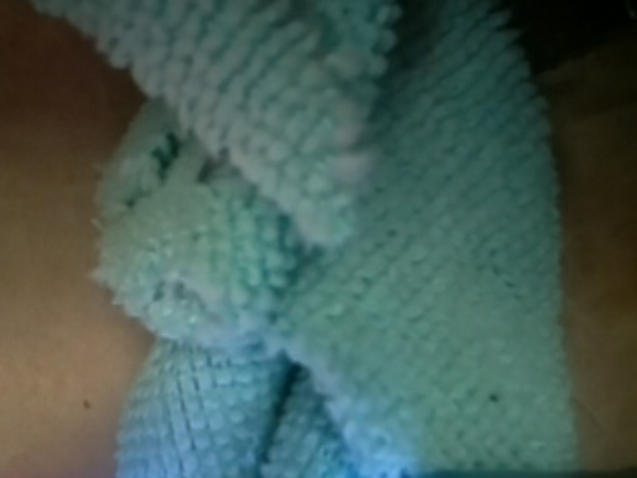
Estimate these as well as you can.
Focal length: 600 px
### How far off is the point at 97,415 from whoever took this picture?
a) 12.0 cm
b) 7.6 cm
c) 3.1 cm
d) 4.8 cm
b)

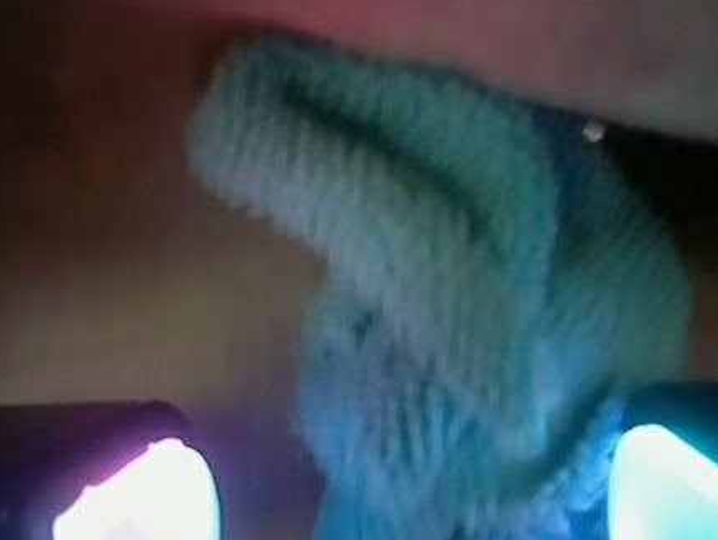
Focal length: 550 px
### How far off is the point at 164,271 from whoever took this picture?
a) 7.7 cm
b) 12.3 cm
a)

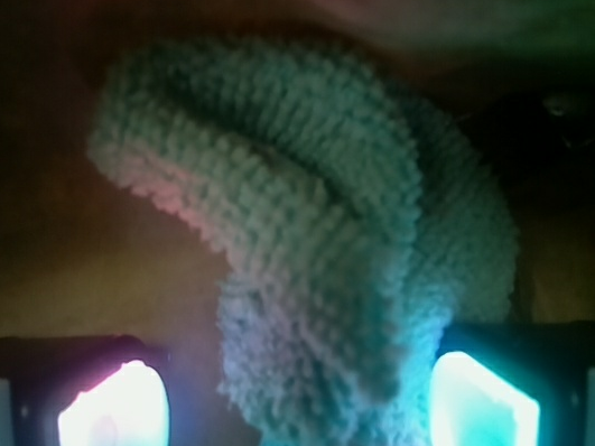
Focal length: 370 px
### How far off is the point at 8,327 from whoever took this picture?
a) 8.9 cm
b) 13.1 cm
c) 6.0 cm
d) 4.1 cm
c)

